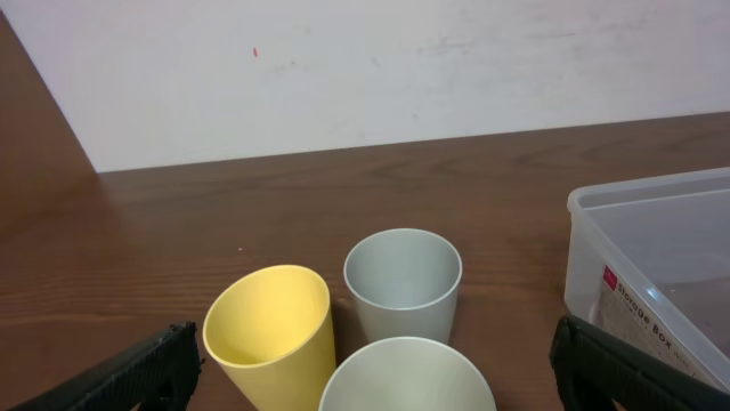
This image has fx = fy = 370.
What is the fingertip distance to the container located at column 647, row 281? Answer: 17.3 cm
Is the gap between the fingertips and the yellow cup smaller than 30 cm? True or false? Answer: True
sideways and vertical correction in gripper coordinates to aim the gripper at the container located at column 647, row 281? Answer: 14.4 cm to the right, 4.6 cm down
